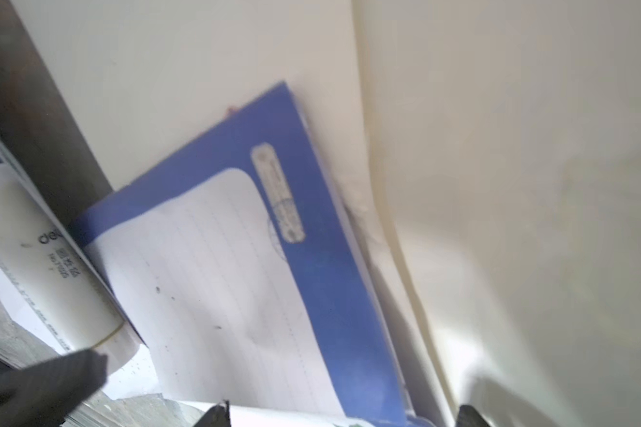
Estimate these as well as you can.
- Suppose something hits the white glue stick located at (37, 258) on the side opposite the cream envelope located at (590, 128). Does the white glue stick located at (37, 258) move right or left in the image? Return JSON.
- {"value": "right"}
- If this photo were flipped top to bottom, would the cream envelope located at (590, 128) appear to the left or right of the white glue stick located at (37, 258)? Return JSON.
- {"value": "right"}
